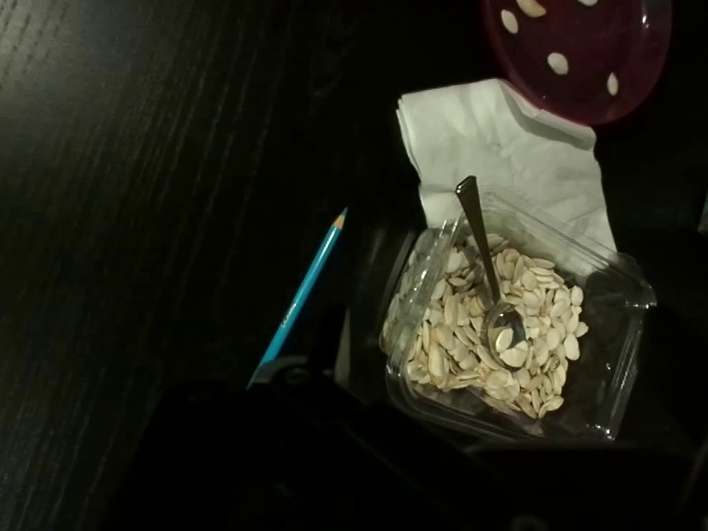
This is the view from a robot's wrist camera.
Operator: Give a pixel on a metal tea spoon, and its distance along the optical axis in centimetres.
Robot: <479, 233>, 30.9 cm
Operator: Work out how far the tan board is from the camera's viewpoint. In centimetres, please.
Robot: tan board not visible
Operator: Report the point-to-point distance between the spot at pixel <9, 160> and the spot at pixel <128, 436>. In centimetres, please.
Robot: 15.5 cm
Operator: How far is the spot at pixel <283, 106> from me, looking through this camera, in centimetres?
Robot: 32.8 cm
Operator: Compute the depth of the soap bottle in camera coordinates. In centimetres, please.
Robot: soap bottle not found
